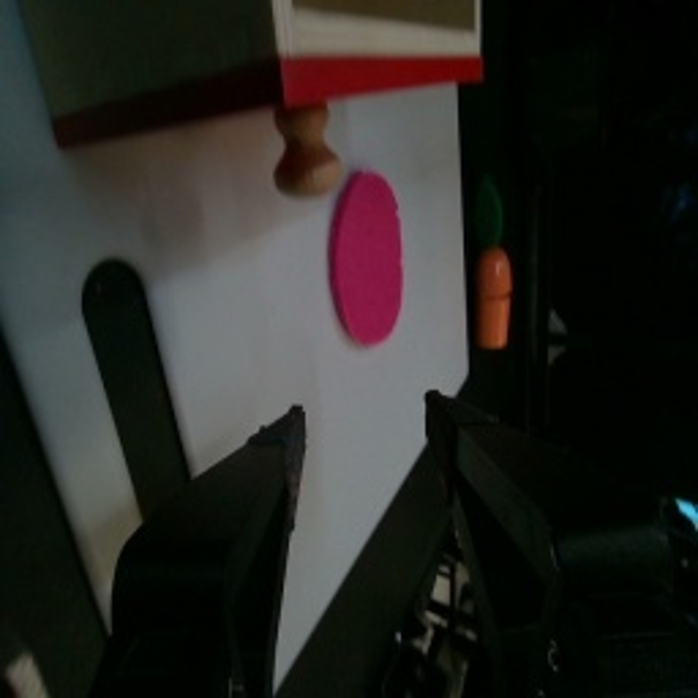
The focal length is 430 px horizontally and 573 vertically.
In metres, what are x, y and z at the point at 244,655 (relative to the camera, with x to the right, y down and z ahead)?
(-0.025, 0.052, 0.098)

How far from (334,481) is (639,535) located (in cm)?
16.4

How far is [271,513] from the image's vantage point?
0.105m

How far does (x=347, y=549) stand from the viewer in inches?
9.40

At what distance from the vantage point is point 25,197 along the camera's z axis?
0.104 meters

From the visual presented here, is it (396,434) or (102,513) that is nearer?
(102,513)

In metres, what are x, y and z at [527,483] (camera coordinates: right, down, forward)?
(0.035, 0.019, 0.084)

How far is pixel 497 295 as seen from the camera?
1.288 feet

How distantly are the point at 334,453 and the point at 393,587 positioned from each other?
0.378ft

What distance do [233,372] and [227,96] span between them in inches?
3.67

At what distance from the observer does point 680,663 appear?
64mm

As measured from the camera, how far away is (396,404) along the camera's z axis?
0.913 ft

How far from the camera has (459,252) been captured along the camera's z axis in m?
0.355

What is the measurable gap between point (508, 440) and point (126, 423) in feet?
0.356

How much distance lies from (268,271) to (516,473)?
11.7 cm

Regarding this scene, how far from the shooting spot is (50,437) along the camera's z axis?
0.363 feet

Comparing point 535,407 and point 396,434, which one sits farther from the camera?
point 535,407

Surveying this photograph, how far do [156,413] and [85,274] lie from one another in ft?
0.125

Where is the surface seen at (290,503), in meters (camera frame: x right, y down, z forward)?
(-0.018, 0.033, 0.126)

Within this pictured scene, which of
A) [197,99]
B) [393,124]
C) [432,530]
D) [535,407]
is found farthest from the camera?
[535,407]

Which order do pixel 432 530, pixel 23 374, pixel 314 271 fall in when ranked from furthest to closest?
1. pixel 432 530
2. pixel 314 271
3. pixel 23 374

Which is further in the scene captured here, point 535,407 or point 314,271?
point 535,407

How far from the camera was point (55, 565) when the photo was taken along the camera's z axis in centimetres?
11.4
